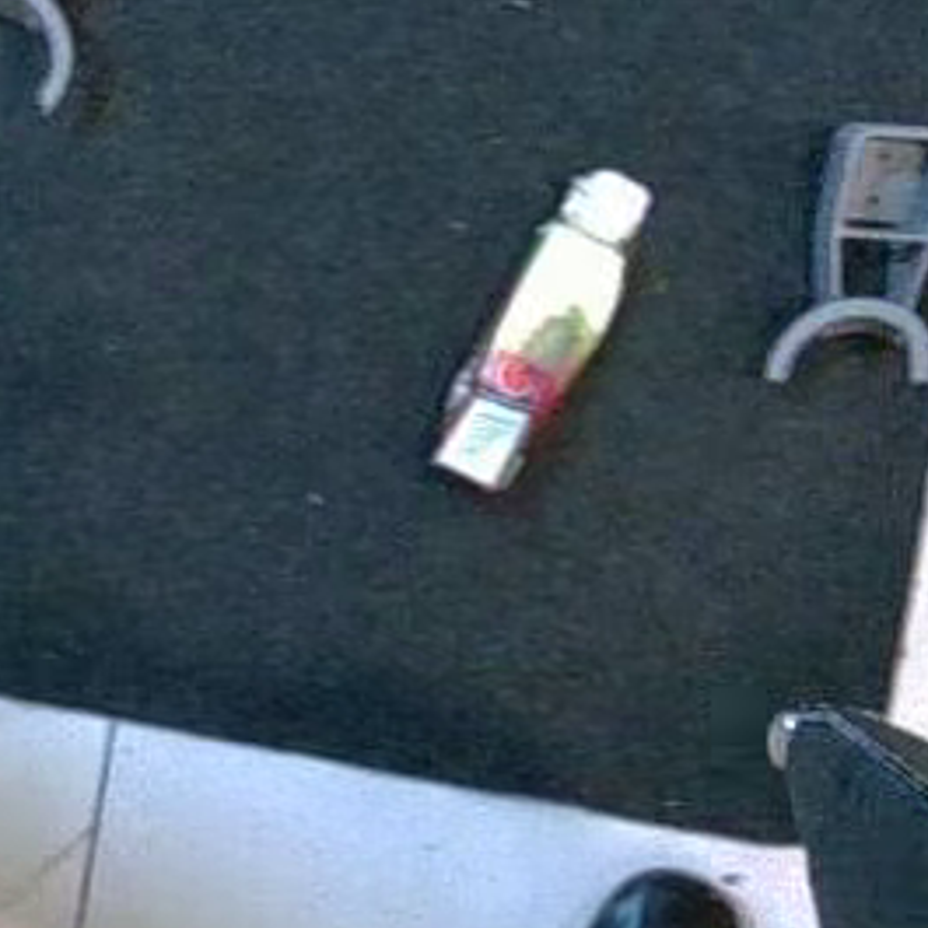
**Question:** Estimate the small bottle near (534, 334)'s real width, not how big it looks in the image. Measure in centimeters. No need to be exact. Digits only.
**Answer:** 5

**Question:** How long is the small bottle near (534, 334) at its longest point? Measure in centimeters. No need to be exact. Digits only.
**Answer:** 16

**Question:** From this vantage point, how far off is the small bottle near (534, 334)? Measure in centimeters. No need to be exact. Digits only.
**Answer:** 64

